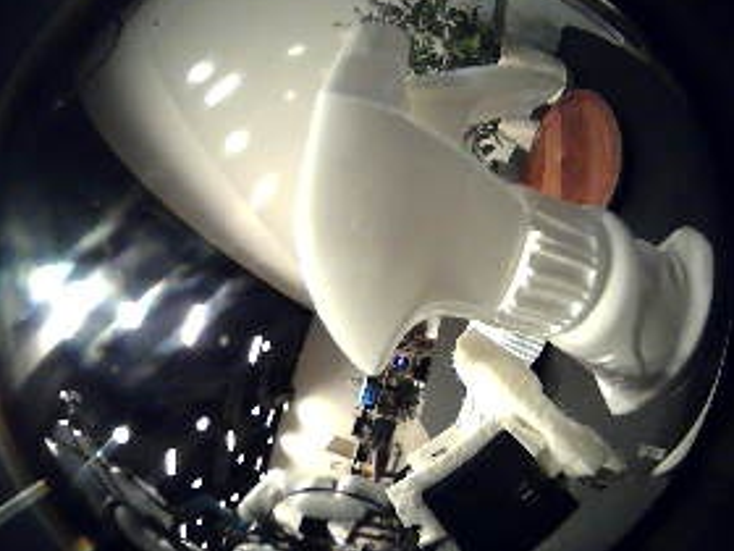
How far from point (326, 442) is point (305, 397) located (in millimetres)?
1323

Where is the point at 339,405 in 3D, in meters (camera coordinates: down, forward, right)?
(3.380, 4.632, -0.732)

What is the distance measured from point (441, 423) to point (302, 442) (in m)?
5.690

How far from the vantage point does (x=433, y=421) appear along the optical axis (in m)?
0.581

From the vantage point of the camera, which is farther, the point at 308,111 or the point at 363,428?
the point at 363,428

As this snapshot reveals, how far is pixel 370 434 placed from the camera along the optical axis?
4.001 m

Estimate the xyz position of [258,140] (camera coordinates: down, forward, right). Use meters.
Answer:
(-0.659, 0.785, -0.536)

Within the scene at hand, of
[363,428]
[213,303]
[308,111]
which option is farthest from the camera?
[363,428]

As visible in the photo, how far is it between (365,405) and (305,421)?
1.816 meters

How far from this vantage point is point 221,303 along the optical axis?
3.033 metres

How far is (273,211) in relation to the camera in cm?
133.1

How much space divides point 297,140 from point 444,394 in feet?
3.879

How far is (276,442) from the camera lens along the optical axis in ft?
13.645

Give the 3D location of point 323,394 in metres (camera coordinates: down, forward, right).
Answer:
(3.184, 4.807, -1.167)

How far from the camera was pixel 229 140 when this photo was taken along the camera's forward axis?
786 millimetres

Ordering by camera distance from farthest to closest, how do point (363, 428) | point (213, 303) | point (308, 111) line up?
point (363, 428) → point (213, 303) → point (308, 111)

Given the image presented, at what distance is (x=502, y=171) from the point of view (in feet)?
1.211

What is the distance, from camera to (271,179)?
1.037 metres

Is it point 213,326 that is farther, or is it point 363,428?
point 363,428

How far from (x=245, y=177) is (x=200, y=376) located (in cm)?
346.7

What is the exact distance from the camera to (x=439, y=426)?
1.718ft

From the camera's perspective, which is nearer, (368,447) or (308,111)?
(308,111)

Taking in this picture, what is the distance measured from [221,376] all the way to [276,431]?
277.5 cm
